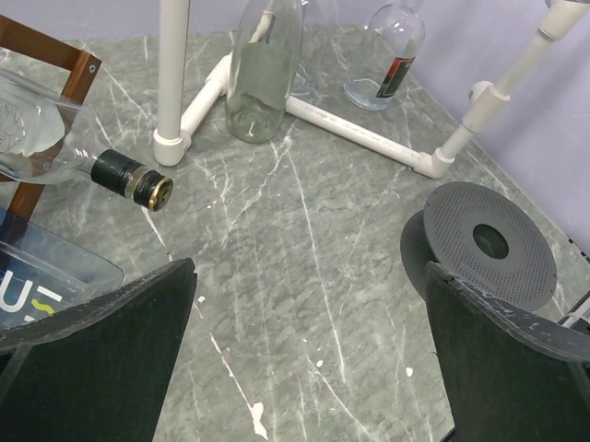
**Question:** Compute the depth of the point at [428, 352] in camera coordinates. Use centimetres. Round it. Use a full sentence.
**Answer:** From the lens, the point at [428, 352] is about 46 cm away.

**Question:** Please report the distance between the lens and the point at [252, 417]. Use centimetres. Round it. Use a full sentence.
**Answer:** Looking through the camera, the point at [252, 417] is about 37 cm away.

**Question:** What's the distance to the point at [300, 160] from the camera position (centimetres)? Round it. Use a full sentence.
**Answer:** In camera coordinates, the point at [300, 160] has a depth of 59 cm.

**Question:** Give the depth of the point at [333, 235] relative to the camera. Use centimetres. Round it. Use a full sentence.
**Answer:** The depth at the point at [333, 235] is 52 cm.

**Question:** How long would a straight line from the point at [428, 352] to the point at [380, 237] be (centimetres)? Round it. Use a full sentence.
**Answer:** The distance from the point at [428, 352] to the point at [380, 237] is 16 cm.

